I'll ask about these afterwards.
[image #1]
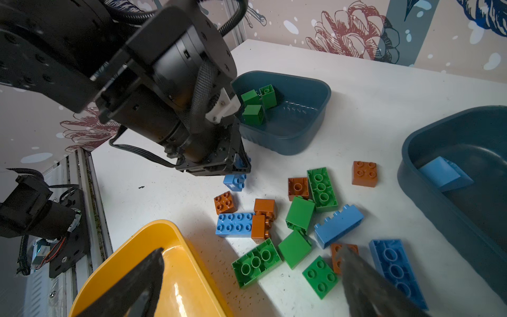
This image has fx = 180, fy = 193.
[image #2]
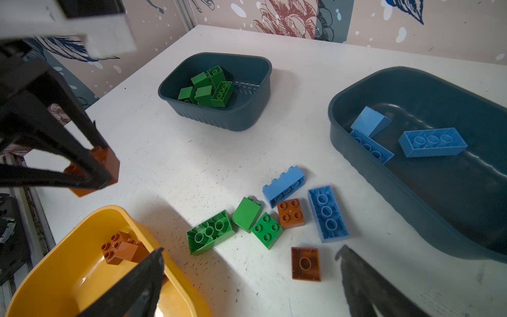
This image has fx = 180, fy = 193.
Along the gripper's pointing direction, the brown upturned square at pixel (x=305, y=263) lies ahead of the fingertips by 7.2 cm.
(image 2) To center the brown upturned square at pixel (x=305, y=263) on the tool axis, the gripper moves 6.5 cm right and 11.5 cm down.
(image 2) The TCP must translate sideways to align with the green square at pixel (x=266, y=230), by 2.1 cm right.
